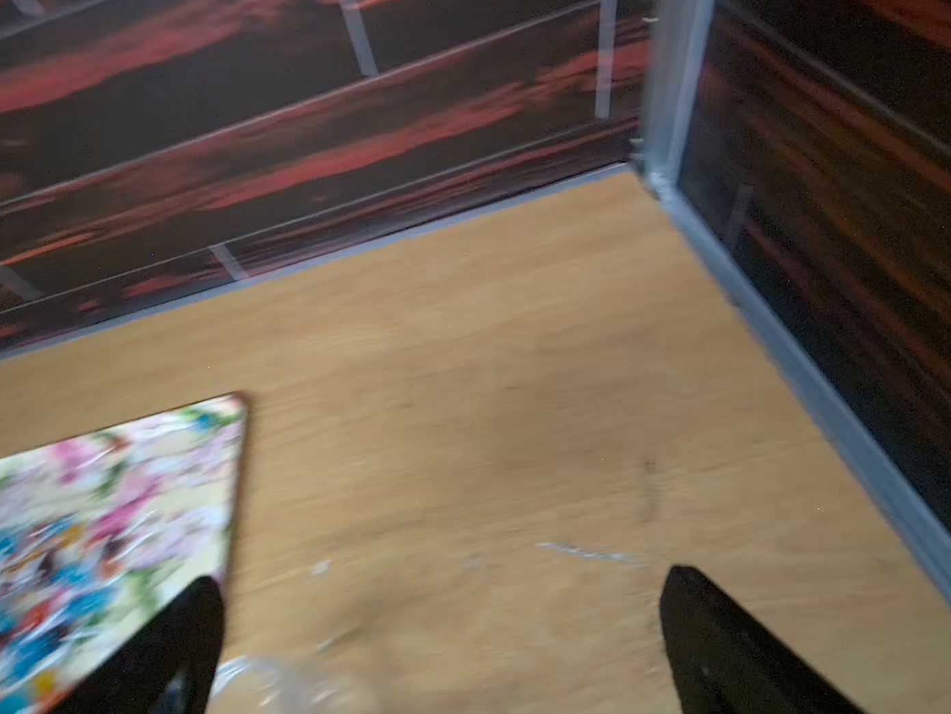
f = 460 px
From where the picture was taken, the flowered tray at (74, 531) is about 383 millimeters away.
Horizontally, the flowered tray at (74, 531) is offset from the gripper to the left.
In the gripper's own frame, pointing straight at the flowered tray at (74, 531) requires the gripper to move down.
